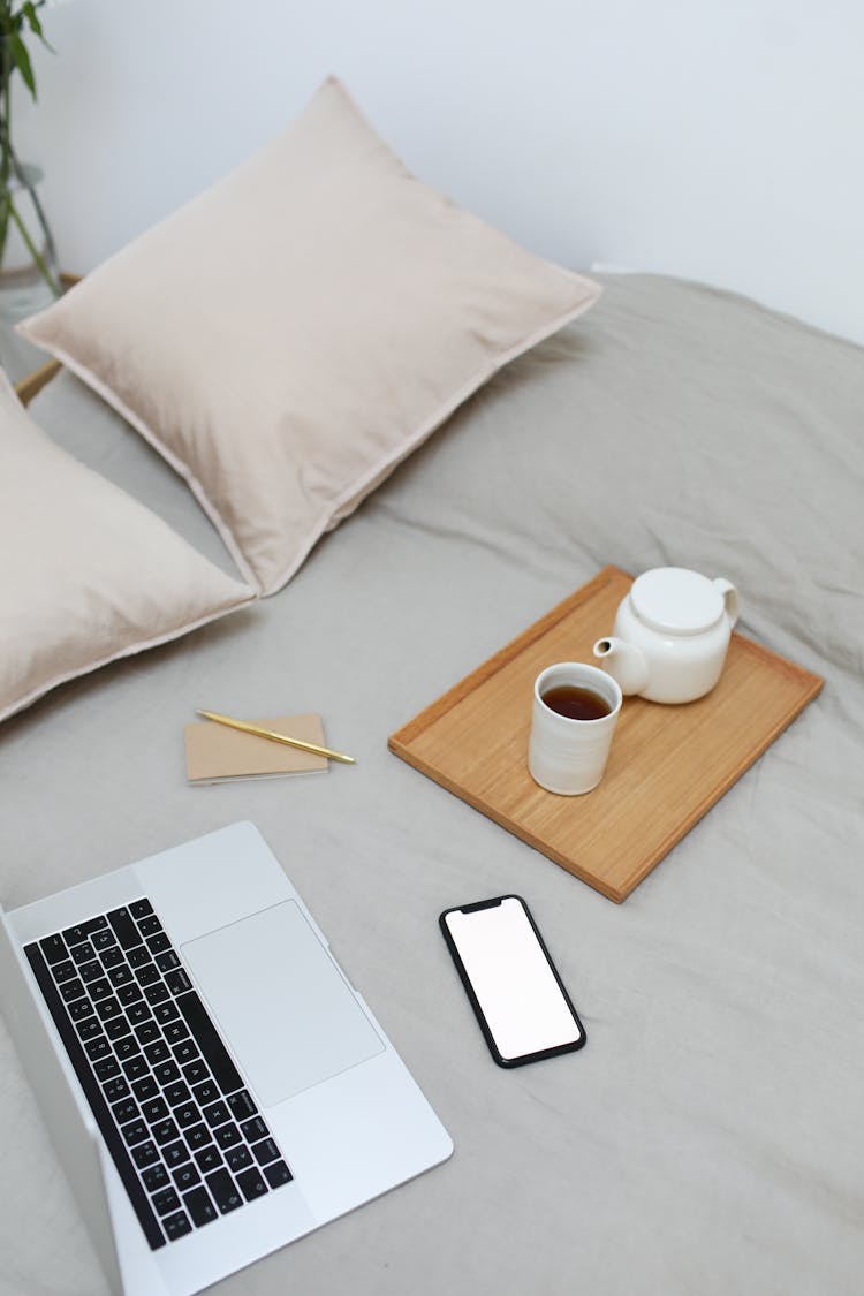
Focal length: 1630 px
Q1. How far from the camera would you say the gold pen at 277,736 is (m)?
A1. About 1.392 metres from the camera.

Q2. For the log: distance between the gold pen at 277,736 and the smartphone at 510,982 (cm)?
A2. About 30.6 centimetres, straight-line.

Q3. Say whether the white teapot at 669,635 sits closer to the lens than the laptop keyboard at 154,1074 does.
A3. no

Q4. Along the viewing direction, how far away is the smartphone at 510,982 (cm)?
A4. I'd say 123.2 centimetres.

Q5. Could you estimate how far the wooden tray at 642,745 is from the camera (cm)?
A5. Roughly 139.6 centimetres from the viewpoint.

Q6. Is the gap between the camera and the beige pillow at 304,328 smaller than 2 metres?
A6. yes

